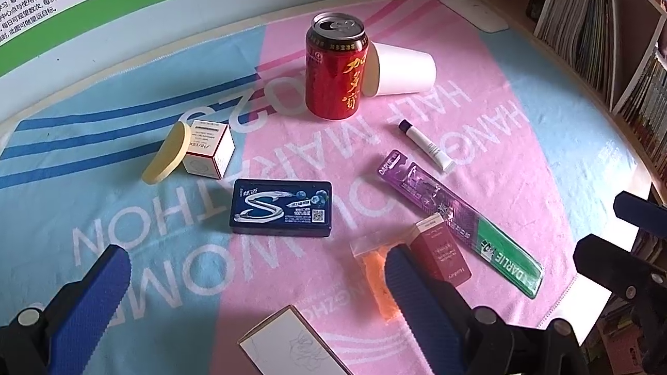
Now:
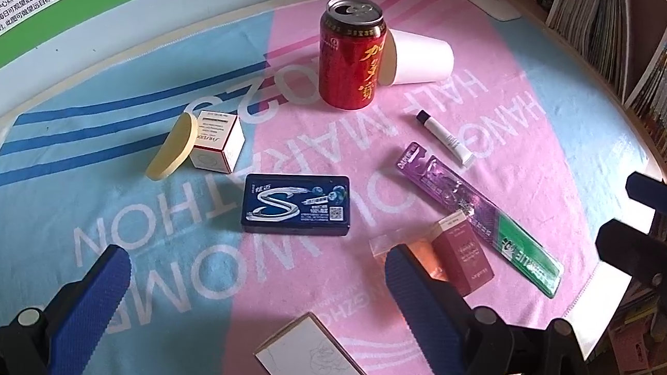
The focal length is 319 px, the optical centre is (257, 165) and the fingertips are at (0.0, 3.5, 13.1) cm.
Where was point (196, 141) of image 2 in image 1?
[189, 148]
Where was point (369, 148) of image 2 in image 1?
[352, 156]
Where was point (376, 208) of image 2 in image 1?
[357, 212]
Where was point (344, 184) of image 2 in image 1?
[327, 189]
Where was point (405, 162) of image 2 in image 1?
[386, 168]
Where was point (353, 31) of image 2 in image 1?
[335, 45]
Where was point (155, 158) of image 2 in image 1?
[150, 163]
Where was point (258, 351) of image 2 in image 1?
[242, 340]
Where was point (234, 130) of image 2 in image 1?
[224, 138]
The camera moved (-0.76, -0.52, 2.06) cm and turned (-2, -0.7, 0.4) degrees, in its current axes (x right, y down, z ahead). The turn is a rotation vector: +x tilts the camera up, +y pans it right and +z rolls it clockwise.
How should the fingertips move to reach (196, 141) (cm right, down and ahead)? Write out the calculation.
Same point in image 1: (189, 148)
Lens distortion: small
Corrected for the turn = (189, 148) rotated by (2, 0.7, -0.4) degrees = (193, 137)
Disparity in y = 137 − 141 = -4 px, too small to triangulate
Depth ≈ 28.9 cm
Right of the camera = (x − centre x) × depth / focal length = (196 − 257) × 28.9 / 319 = -5.5 cm
Down from the camera = (y − centre y) × depth / focal length = (141 − 165) × 28.9 / 319 = -2.2 cm
Offset = (right, down, depth) − fingertips = (-5.5, -2.2, 28.9) − (0.0, 3.5, 13.1) = (-5.5, -5.7, 15.8) cm
Would closing now pinch that exact spot? no
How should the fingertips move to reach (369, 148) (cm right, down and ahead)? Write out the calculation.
Same point in image 1: (352, 156)
Lens distortion: too large to triangulate
Depth ≈ 31.1 cm
Right of the camera ≈ 11.4 cm
Down from the camera ≈ -1.7 cm
Offset = (right, down, depth) − fingertips = (11.4, -1.7, 31.1) − (0.0, 3.5, 13.1) = (11.4, -5.2, 18.0) cm
Would closing now pinch that exact spot? no
